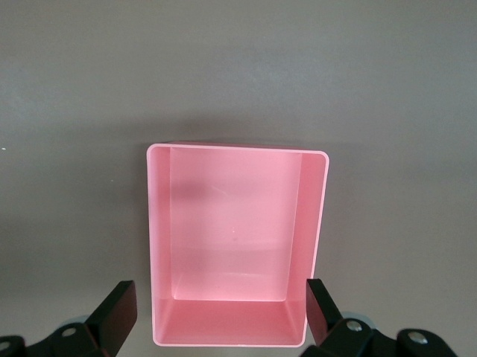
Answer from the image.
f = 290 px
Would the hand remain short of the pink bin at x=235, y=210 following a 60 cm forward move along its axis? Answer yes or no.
no

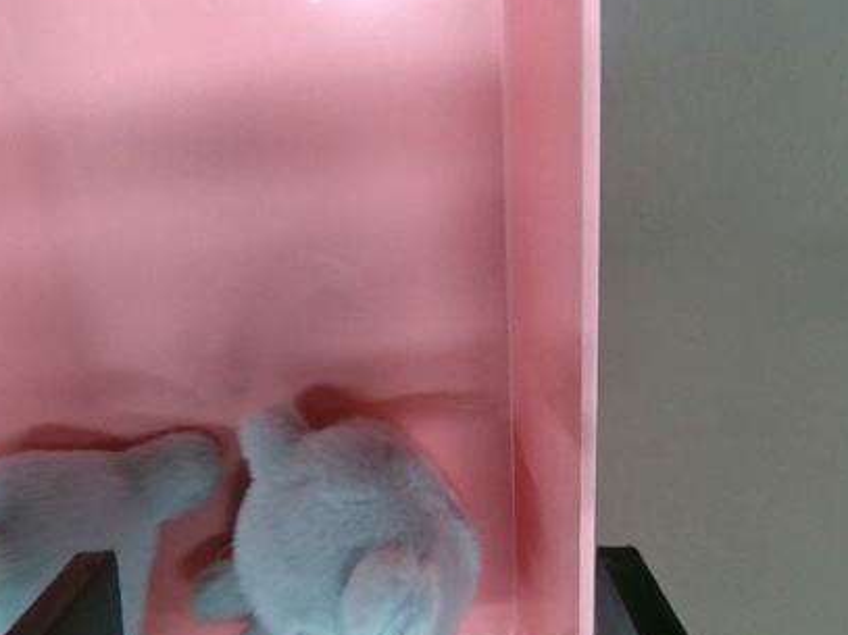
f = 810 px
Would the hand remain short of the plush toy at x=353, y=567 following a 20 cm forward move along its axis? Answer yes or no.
no

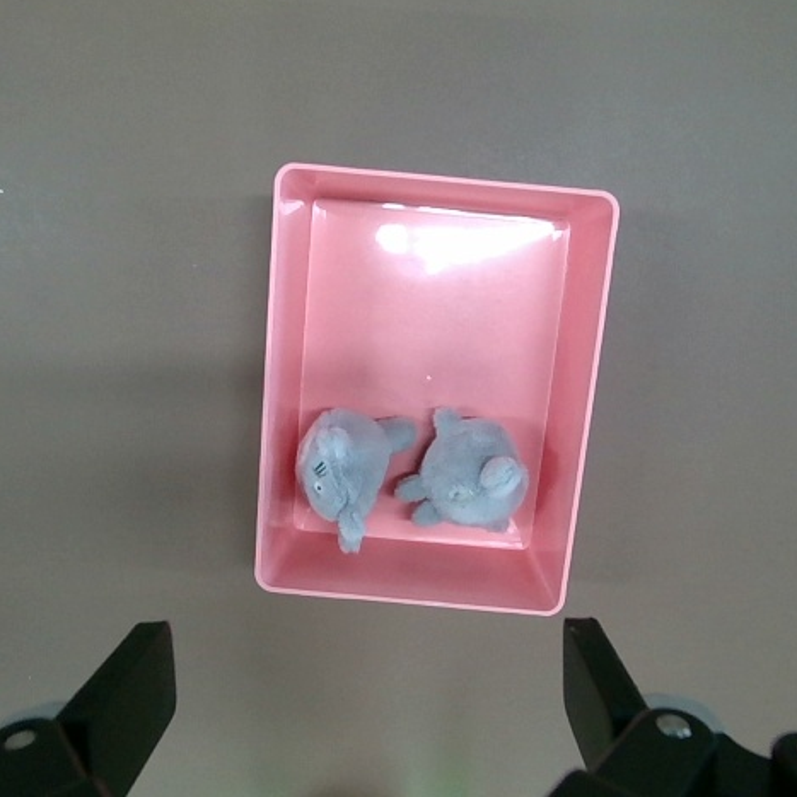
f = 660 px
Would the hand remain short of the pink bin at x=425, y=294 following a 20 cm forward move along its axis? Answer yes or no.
yes

